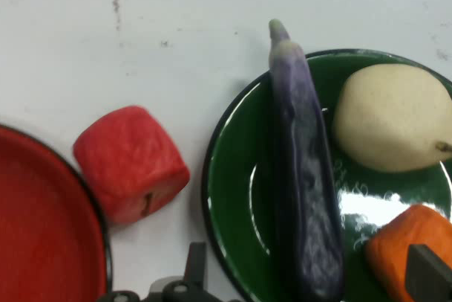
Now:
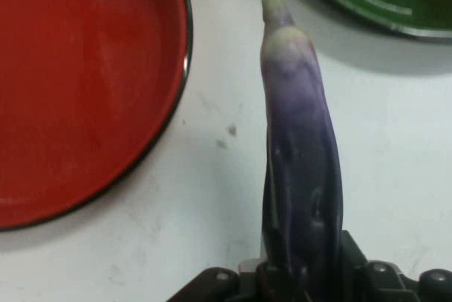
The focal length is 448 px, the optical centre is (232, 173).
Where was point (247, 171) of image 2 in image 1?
out of view
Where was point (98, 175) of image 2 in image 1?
out of view
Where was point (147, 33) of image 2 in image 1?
[76, 294]
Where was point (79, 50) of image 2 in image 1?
[5, 300]
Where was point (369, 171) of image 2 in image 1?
out of view
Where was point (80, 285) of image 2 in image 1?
out of view
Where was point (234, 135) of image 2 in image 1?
out of view
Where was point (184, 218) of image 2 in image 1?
out of view
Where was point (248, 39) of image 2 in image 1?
out of view
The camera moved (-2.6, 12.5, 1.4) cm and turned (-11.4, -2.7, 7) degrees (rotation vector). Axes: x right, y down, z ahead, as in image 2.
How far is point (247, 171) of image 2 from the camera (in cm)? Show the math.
Match in image 1: out of view, so can't triangulate
Estimated depth: about 29.5 cm
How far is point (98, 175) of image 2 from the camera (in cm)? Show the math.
Match in image 1: out of view, so can't triangulate
Estimated depth: about 28.6 cm
